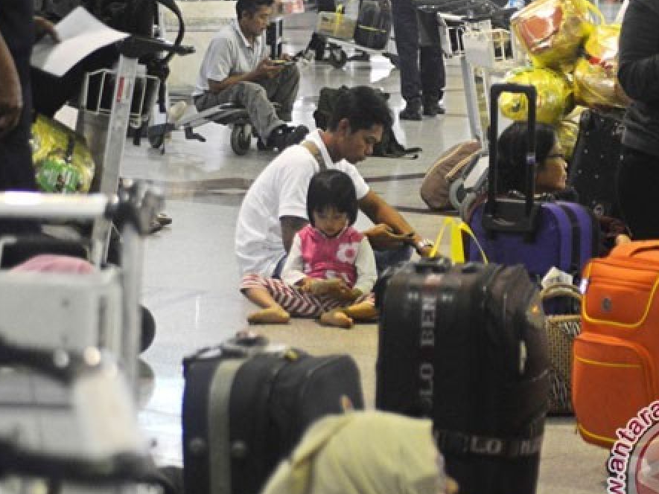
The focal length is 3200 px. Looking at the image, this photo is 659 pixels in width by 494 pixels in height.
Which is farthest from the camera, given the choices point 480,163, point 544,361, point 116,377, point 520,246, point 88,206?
point 480,163

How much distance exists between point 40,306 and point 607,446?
4.20 meters

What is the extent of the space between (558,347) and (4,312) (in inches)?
208

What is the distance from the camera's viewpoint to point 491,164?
10.2m

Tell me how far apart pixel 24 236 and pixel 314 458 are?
6.25 feet

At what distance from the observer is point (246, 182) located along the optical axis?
734 inches

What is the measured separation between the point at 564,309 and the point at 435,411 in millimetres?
3016

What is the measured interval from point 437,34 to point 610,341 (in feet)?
55.4

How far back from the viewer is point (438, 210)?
55.1 feet

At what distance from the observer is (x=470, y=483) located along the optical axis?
6.94 metres

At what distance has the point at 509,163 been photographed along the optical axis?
11.3 metres

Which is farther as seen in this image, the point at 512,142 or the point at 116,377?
the point at 512,142

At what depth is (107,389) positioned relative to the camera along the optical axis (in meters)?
3.62

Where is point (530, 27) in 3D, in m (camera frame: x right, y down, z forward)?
(0.94, -1.03, 15.02)

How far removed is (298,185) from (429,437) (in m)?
7.51

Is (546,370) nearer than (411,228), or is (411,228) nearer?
(546,370)

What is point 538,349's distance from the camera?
280 inches

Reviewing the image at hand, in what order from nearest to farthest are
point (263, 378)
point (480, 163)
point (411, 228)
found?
point (263, 378), point (411, 228), point (480, 163)

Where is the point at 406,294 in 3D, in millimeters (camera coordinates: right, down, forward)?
(171, 106, 7043)

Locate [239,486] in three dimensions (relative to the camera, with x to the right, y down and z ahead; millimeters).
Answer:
(-163, 432, 5768)

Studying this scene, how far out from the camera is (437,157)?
2096cm

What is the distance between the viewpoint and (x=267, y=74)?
21173mm

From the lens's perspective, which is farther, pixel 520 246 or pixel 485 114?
pixel 485 114
